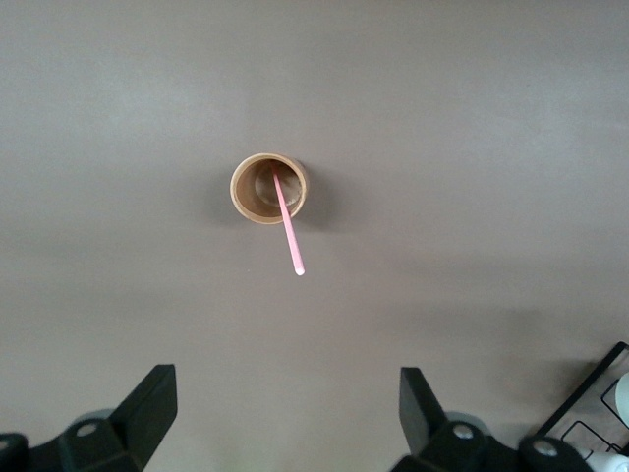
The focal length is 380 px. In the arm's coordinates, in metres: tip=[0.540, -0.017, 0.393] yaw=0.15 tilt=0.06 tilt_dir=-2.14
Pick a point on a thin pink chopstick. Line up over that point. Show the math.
Thin pink chopstick: at (296, 255)
Spot straight below the gripper: (317, 235)
Offset right in the picture ≈ -0.014 m
Offset up in the picture ≈ 0.012 m (measured in the arm's xy plane; from this camera angle, the point appears below the landing spot)
Picture right, in the arm's axes = (cos(yaw), sin(yaw)) = (cos(0.15), sin(0.15)) = (0.989, 0.149)
Picture up, in the arm's axes = (-sin(yaw), cos(yaw)) = (-0.149, 0.989)
Move = offset right × picture right + offset up × picture up = -0.014 × (0.989, 0.149) + 0.012 × (-0.149, 0.989) = (-0.016, 0.010) m
Target = tip + move = (0.540, -0.017) + (-0.016, 0.010) = (0.524, -0.007) m
Distance to move = √((-0.016)² + 0.010²) = 0.019 m
Lined up already (within 0.02 m)? 0.019 < 0.02, so yes
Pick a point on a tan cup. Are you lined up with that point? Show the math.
Tan cup: at (252, 187)
Spot straight below the gripper: (317, 235)
Offset right in the picture ≈ -0.085 m
Offset up in the picture ≈ 0.072 m
Picture right, in the arm's axes = (cos(yaw), sin(yaw)) = (cos(0.15), sin(0.15)) = (0.989, 0.149)
Picture up, in the arm's axes = (-sin(yaw), cos(yaw)) = (-0.149, 0.989)
Move = offset right × picture right + offset up × picture up = -0.085 × (0.989, 0.149) + 0.072 × (-0.149, 0.989) = (-0.095, 0.059) m
Target = tip + move = (0.540, -0.017) + (-0.095, 0.059) = (0.445, 0.042) m
Distance to move = √((-0.095)² + 0.059²) = 0.112 m
Lined up (within 0.02 m)? 0.112 ≥ 0.02, so no
